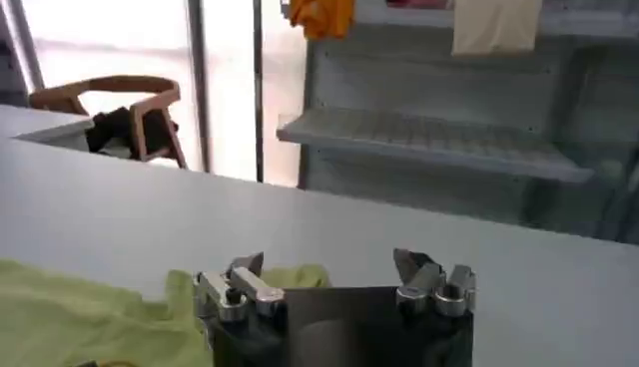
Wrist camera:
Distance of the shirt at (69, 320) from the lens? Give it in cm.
Approximately 27 cm
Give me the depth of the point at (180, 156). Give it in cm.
Approximately 168 cm
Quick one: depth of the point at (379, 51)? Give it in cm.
Approximately 123 cm
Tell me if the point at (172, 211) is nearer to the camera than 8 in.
No
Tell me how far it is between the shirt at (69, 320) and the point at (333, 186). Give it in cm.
Approximately 123 cm
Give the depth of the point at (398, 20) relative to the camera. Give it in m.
Approximately 0.88 m
